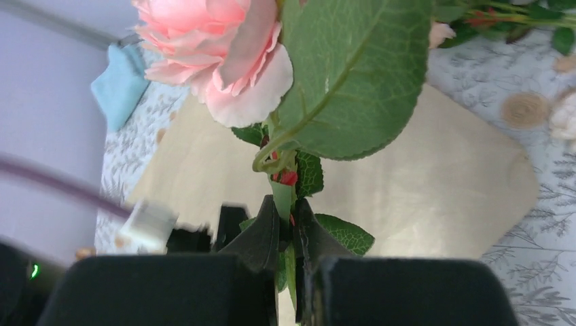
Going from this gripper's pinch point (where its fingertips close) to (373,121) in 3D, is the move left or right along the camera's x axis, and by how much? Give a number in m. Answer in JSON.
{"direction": "right", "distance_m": 0.025}

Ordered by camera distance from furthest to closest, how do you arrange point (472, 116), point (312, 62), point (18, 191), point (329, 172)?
point (18, 191) → point (329, 172) → point (472, 116) → point (312, 62)

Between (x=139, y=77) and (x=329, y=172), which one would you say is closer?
(x=329, y=172)

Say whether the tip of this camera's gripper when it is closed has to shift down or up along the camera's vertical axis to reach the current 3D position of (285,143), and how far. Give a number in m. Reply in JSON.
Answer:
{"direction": "up", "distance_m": 0.026}

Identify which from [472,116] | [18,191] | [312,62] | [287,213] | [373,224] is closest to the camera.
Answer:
[312,62]

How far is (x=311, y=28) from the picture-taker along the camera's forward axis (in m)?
0.080

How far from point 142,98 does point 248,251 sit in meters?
0.710

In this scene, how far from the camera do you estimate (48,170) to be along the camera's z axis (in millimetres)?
690

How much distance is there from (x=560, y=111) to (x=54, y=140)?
92.8 cm

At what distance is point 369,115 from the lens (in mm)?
85

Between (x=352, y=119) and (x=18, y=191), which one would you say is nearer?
(x=352, y=119)

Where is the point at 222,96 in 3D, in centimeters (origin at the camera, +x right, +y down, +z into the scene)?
(-2.2, -2.2, 9.3)

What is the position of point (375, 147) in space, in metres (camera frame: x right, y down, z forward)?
(0.027, -0.006, 0.092)

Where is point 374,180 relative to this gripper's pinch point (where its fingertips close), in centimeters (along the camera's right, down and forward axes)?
(10.7, 0.0, 22.4)

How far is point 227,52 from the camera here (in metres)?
0.085

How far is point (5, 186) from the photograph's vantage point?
2.055 ft

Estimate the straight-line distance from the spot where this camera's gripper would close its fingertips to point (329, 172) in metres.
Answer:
0.265

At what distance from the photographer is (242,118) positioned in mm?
94

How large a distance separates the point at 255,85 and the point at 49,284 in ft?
0.435

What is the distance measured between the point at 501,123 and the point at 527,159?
0.146 ft

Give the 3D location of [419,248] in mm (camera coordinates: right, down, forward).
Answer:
(148, 95, 338)

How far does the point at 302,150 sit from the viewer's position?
10.0 centimetres

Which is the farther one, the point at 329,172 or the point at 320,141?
the point at 329,172

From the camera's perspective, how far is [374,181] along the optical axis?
1.226 feet

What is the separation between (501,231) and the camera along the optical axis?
29.8cm

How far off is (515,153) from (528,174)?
2.3 centimetres
